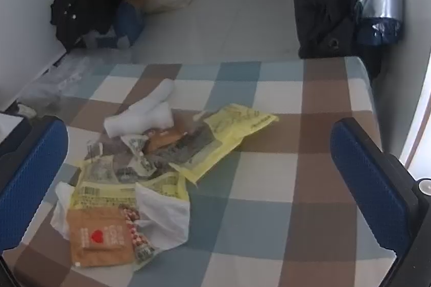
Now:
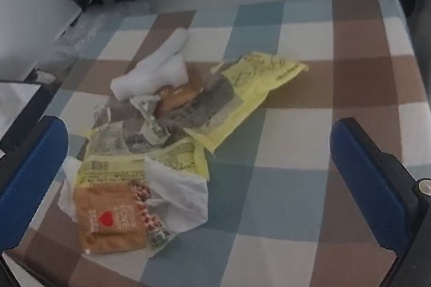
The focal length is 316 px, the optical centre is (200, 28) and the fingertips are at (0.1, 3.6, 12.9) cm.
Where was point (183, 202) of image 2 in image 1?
[167, 223]
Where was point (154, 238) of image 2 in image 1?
[141, 253]
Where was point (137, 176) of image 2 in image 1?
[126, 202]
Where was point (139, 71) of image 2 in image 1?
[130, 113]
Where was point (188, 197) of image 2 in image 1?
[172, 219]
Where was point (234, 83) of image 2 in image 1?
[214, 129]
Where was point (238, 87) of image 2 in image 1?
[217, 132]
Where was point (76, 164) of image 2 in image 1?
[69, 189]
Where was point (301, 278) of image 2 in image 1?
out of view
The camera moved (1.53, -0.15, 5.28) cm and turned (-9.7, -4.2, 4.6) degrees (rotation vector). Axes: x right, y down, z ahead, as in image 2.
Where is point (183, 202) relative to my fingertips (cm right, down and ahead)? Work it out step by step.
Match in image 1: (167, 223)
Lens distortion: too large to triangulate
Depth ≈ 21.2 cm
Right of the camera ≈ -1.3 cm
Down from the camera ≈ 13.2 cm
From the fingertips = (right, down, depth) - fingertips = (-1.3, 13.2, 21.2) - (0.1, 3.6, 12.9) = (-1.4, 9.6, 8.3) cm
Between the fingers? no
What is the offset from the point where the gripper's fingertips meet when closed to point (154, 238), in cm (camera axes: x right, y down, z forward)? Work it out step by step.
Match in image 1: (141, 253)
Lens distortion: too large to triangulate
Depth ≈ 20.6 cm
Right of the camera ≈ -3.6 cm
Down from the camera ≈ 16.6 cm
From the fingertips = (right, down, depth) - fingertips = (-3.6, 16.6, 20.6) - (0.1, 3.6, 12.9) = (-3.7, 13.0, 7.7) cm
Between the fingers? no
